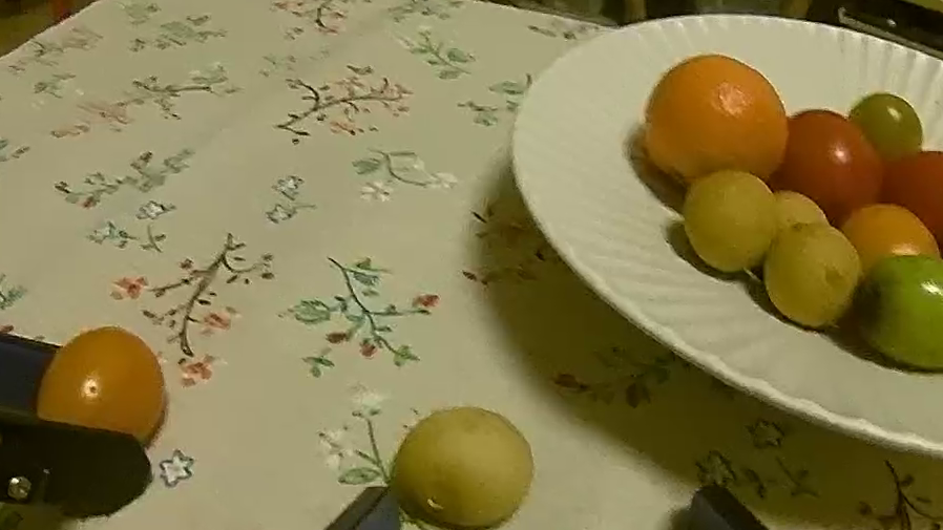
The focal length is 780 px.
[request] Making a two-panel strip of the orange fruit seen at (x=102, y=383) and the round tan fruit seen at (x=462, y=467) arranged as they are in the photo, which panel goes on the left, the orange fruit seen at (x=102, y=383) or the round tan fruit seen at (x=462, y=467)?
[reply] the orange fruit
[request] If the robot visits the round tan fruit seen at (x=462, y=467) first and then the orange fruit seen at (x=102, y=383), which way does it travel between them, left or right?
[reply] left
